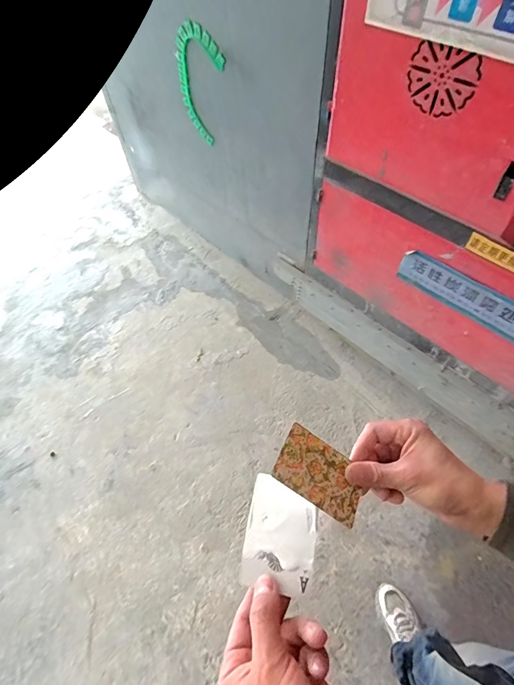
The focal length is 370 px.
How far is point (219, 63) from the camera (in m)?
1.234
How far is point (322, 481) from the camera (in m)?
0.327
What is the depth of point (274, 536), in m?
0.301
